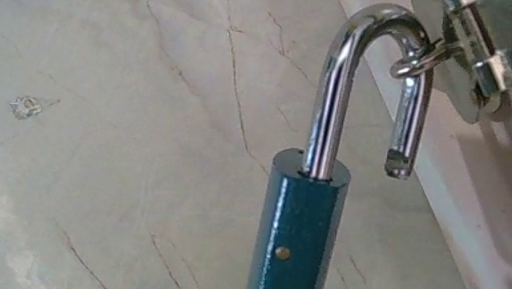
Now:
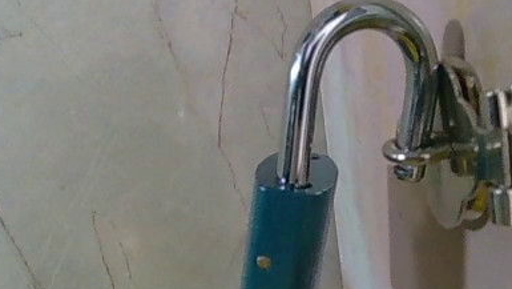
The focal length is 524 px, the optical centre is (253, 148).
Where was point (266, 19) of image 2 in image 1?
[260, 26]
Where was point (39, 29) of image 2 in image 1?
[71, 93]
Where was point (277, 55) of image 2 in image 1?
[279, 54]
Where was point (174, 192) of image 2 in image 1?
[218, 202]
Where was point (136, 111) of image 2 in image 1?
[166, 139]
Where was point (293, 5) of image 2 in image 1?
[282, 6]
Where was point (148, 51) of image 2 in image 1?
[164, 84]
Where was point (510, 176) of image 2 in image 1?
moved
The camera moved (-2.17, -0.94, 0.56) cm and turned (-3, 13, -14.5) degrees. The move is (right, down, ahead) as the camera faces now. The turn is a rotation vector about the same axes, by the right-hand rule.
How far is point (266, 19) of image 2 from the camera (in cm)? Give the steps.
Same point in image 1: (260, 26)
Lens distortion: small
With the camera's turn undone = (260, 26) rotated by (3, -13, 14.5) degrees = (175, -15)
Disparity in x = 175 - 266 = -91 px
Pixels from centre = 175 - 253 = -78 px
Depth = (focal length · move right - pixels from centre · move ahead) / disparity = (524 · (-2.17) - (-78) · 0.56) / (-91) = (-1137.08 - (-43.68)) / (-91) = -1093.4 / (-91) = 12.0 cm
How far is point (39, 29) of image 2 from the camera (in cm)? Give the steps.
Same point in image 1: (71, 93)
Lens distortion: small
With the camera's turn undone = (71, 93) rotated by (3, -13, 14.5) degrees = (-51, -8)
Disparity in x = -51 - 39 = -90 px
Pixels from centre = -51 - 253 = -304 px
Depth = (focal length · move right - pixels from centre · move ahead) / disparity = (524 · (-2.17) - (-304) · 0.56) / (-90) = (-1137.08 - (-170.24)) / (-90) = -966.84 / (-90) = 10.7 cm
